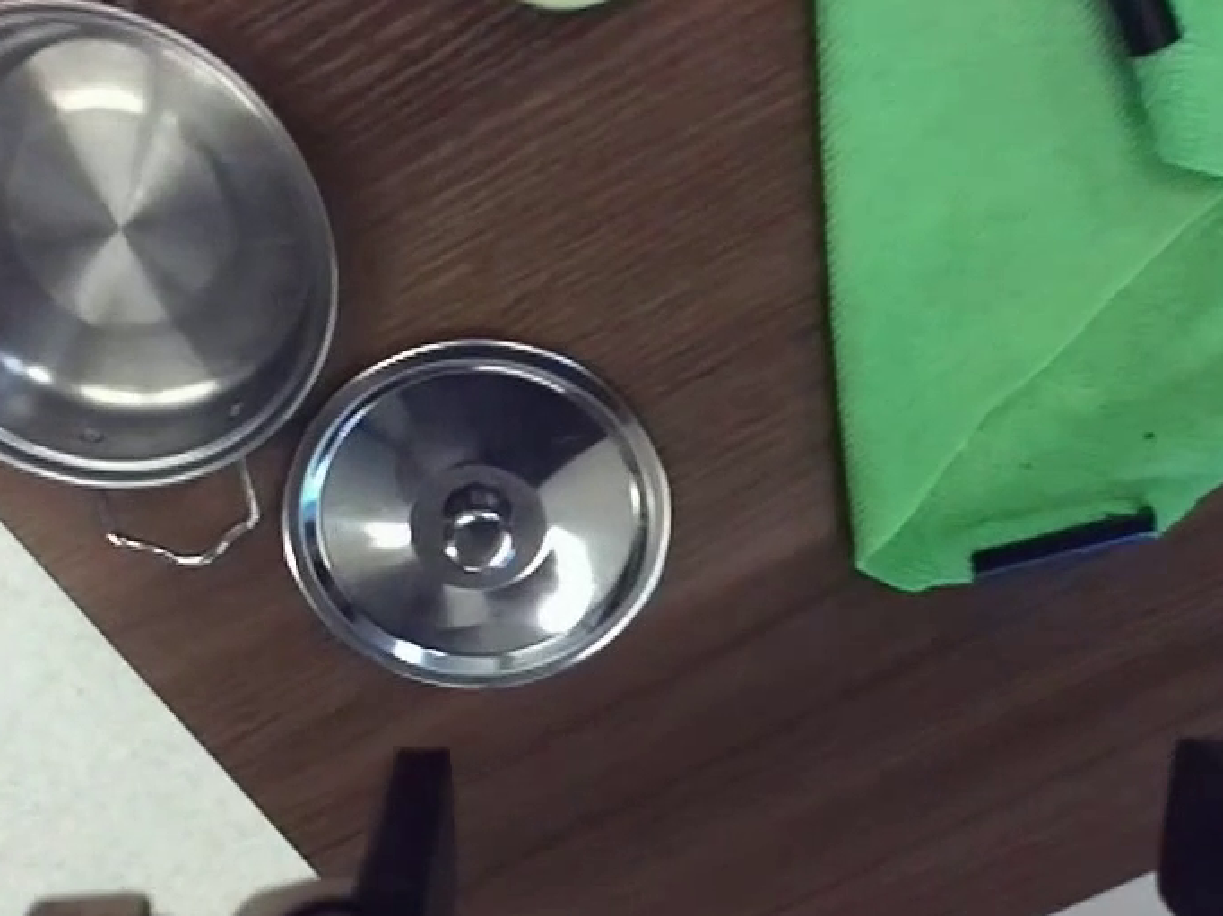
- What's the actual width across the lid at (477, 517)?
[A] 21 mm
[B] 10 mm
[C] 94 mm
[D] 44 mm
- [C]
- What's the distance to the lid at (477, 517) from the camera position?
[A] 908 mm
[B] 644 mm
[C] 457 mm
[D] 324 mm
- [D]
